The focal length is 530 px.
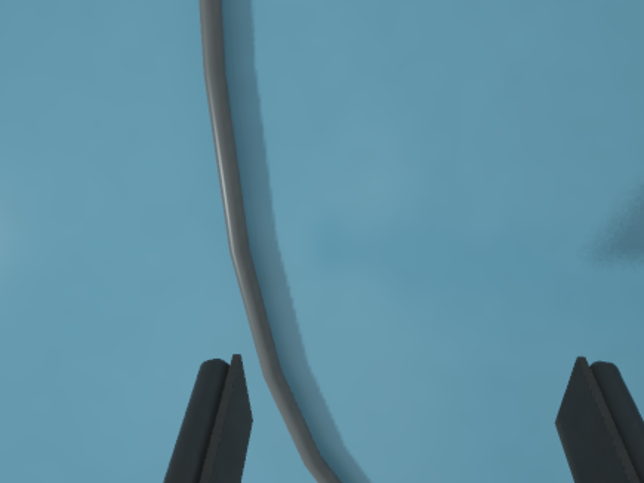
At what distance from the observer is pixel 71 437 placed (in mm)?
215

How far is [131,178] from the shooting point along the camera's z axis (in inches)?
7.11

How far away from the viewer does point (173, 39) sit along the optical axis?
0.165 m

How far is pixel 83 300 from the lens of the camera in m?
0.197

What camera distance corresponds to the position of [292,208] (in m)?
0.174

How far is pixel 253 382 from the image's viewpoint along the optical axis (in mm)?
195

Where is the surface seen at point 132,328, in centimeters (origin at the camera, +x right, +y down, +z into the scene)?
(-6.7, 3.0, 19.7)

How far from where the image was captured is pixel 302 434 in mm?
190

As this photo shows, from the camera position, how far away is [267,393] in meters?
0.195

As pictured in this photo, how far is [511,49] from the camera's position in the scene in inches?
5.84
